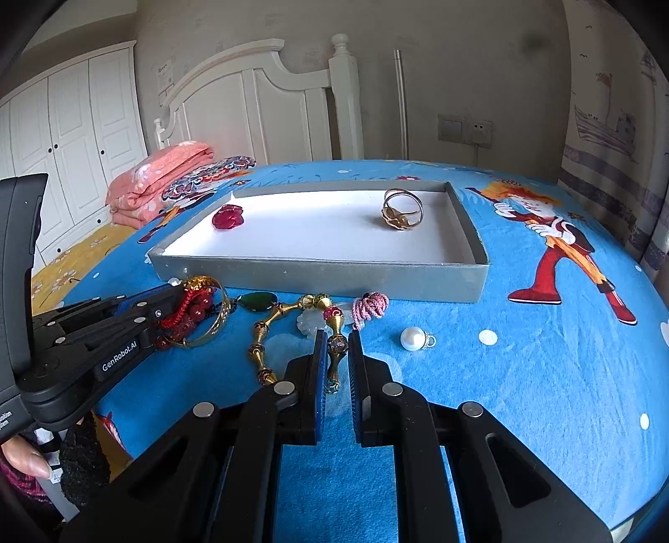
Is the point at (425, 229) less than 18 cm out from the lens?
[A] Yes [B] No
B
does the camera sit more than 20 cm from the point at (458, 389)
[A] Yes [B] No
B
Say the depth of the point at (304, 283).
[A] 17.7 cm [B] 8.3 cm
A
